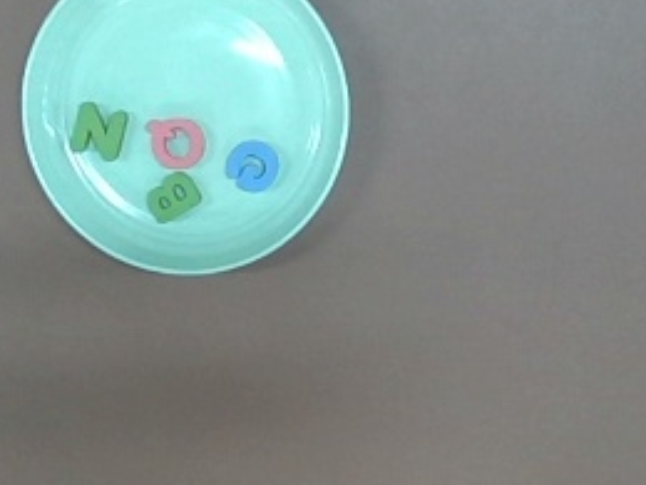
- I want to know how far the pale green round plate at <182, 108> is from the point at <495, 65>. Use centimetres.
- Roughly 19.7 centimetres
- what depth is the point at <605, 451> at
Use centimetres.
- Roughly 63.4 centimetres
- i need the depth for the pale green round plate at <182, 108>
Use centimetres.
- Roughly 60.4 centimetres
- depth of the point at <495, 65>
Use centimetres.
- Roughly 59.8 centimetres
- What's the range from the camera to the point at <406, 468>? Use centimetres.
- Roughly 64.0 centimetres
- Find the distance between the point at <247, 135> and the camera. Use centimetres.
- Roughly 60.5 centimetres
